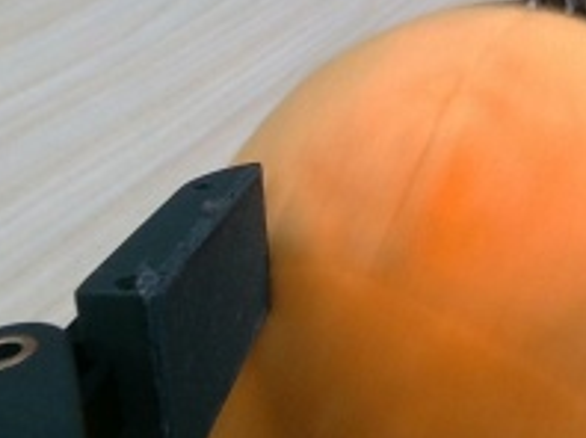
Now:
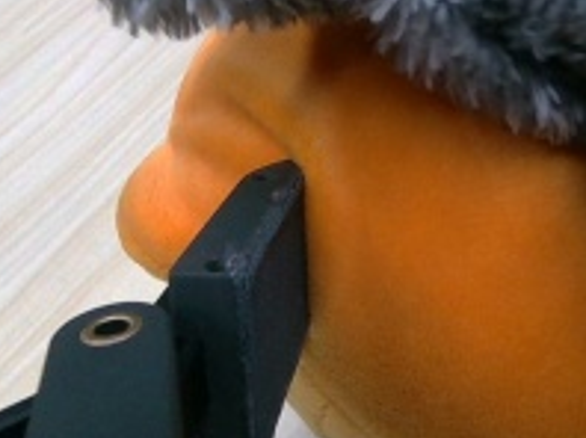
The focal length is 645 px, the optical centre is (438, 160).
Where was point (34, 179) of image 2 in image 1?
[115, 109]
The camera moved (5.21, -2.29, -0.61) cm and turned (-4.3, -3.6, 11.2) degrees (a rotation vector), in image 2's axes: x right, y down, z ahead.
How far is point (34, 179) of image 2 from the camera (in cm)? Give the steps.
In image 1: (115, 109)
Lens distortion: small
Corrected for the turn = (115, 109) rotated by (4.3, 3.6, -11.2) degrees = (154, 121)
Disparity in x = 154 - 34 = 120 px
Pixels from centre = 154 - 438 = -284 px
Depth = (focal length * move right - pixels from centre * move ahead) / disparity = (645 * 5.21 - (-284) * (-0.61)) / 120 = (3360.45 - 173.24) / 120 = 3187.21 / 120 = 26.6 cm
